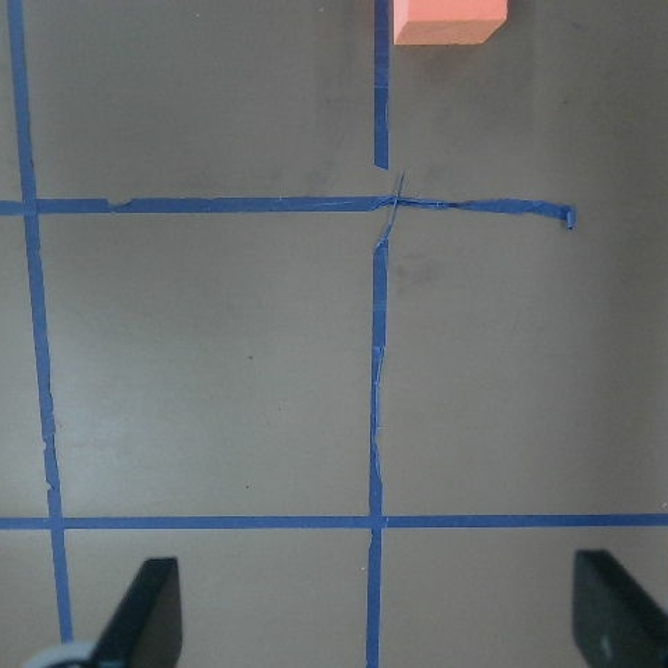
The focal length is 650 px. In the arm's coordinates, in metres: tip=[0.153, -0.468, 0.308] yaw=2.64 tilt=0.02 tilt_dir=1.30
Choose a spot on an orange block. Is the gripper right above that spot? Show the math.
Orange block: pixel (422, 28)
Spot straight below the gripper: (342, 361)
Gap right in the image ≈ 0.050 m
Gap up in the image ≈ 0.212 m
Image right, in the arm's axes = (cos(yaw), sin(yaw)) = (cos(2.64), sin(2.64)) = (-0.877, 0.481)
Image up, in the arm's axes = (-sin(yaw), cos(yaw)) = (-0.481, -0.877)
Move = gap right · image right + gap up · image up = 0.050 · (-0.877, 0.481) + 0.212 · (-0.481, -0.877) = (-0.146, -0.162) m
New position = tip + move = (0.153, -0.468) + (-0.146, -0.162) = (0.007, -0.630) m
Length of the move = √((-0.146)² + (-0.162)²) = 0.218 m
Lined up (within 0.02 m)? 0.218 ≥ 0.02, so no
